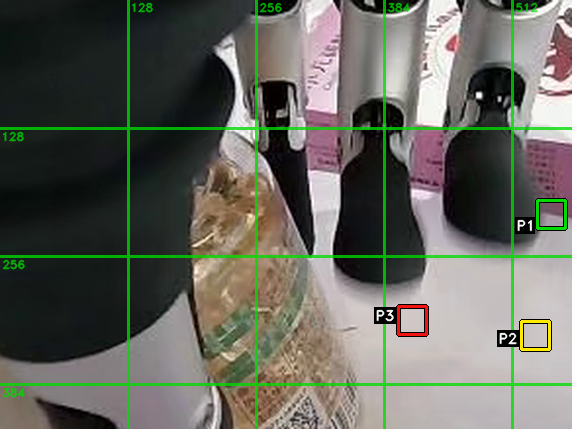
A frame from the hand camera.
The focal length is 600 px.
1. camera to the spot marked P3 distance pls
5.2 inches
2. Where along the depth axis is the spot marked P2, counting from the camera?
4.7 inches
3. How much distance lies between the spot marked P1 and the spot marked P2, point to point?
1.3 inches
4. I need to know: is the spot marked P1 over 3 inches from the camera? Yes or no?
yes
